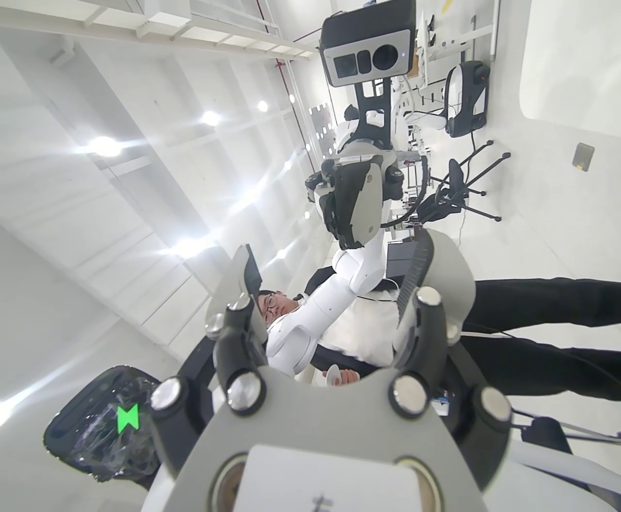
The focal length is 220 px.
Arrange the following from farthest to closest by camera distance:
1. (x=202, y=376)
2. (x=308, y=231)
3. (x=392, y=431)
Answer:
(x=308, y=231) → (x=202, y=376) → (x=392, y=431)

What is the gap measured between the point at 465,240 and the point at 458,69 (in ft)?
7.379

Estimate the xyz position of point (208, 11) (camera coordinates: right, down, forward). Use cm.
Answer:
(-243.3, -459.4, 433.6)

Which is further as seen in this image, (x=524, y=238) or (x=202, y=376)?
(x=524, y=238)

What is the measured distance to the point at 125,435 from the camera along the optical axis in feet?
1.345

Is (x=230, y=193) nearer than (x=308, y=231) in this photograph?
Yes

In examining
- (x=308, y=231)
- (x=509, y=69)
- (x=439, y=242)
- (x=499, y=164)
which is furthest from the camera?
(x=308, y=231)

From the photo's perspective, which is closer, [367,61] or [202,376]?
[202,376]

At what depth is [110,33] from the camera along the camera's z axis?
341.6 cm

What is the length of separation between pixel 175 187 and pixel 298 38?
514.7cm

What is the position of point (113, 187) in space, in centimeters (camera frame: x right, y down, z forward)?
(-361.0, -86.4, 361.0)

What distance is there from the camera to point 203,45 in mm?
4493

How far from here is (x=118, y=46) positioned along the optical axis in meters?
3.497

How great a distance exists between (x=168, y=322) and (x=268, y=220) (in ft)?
9.972

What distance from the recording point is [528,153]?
163.0 centimetres

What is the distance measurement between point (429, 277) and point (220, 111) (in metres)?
6.026

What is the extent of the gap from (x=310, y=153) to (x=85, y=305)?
6.000 meters

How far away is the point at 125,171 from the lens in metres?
3.692

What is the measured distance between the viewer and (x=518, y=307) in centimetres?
66.9

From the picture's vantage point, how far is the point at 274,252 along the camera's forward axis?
5886mm

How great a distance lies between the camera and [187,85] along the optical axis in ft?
14.065

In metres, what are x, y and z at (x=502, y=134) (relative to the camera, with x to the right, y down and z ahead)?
(1.602, -0.969, 1.991)

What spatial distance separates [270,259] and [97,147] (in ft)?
12.366
